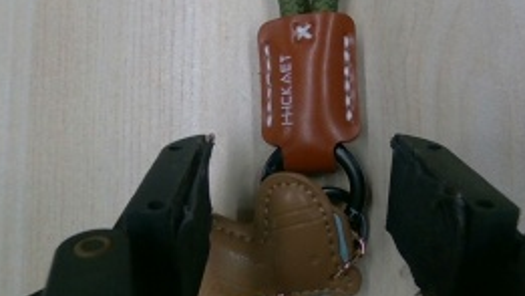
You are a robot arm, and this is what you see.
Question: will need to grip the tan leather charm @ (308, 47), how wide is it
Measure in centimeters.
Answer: 2.4 cm.

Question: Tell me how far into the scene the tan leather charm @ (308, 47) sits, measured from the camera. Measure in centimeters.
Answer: 10.8 cm.

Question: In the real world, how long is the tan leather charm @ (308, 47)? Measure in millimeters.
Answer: 39 mm.

